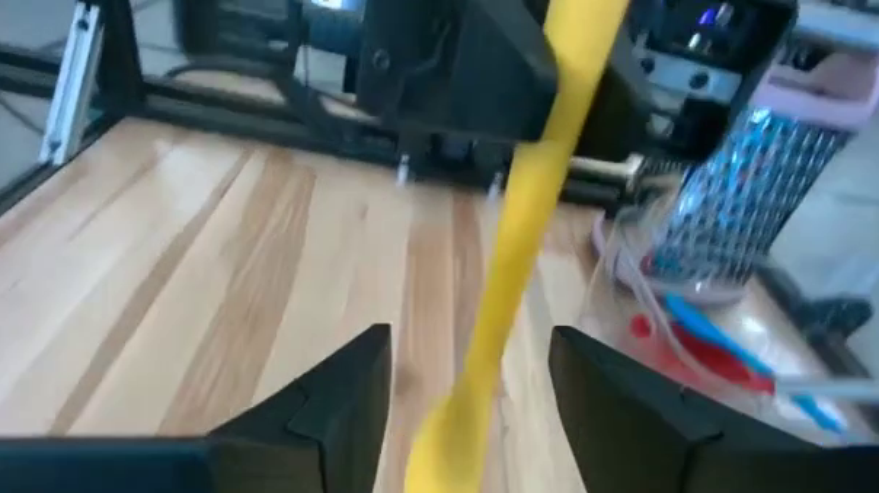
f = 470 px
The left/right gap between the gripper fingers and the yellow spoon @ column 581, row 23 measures 1.6 centimeters right.
